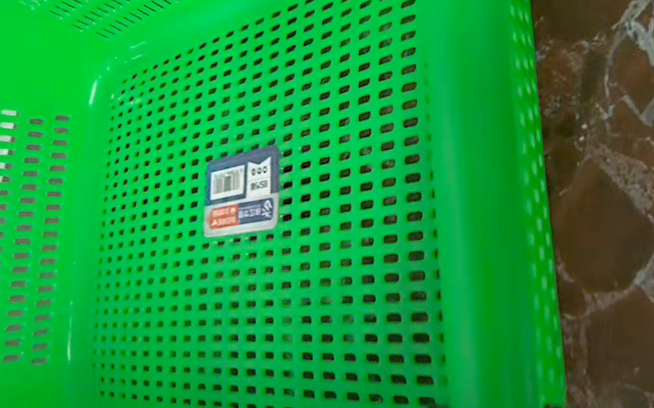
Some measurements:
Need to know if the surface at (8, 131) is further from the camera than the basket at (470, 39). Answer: Yes
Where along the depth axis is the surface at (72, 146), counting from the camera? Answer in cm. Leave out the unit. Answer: 34.4
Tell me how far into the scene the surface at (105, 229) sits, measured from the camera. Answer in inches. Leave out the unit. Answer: 13.2
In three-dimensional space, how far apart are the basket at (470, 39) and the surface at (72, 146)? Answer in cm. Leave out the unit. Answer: 29.5
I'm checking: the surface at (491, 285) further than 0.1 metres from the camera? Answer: No
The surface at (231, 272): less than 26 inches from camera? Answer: Yes
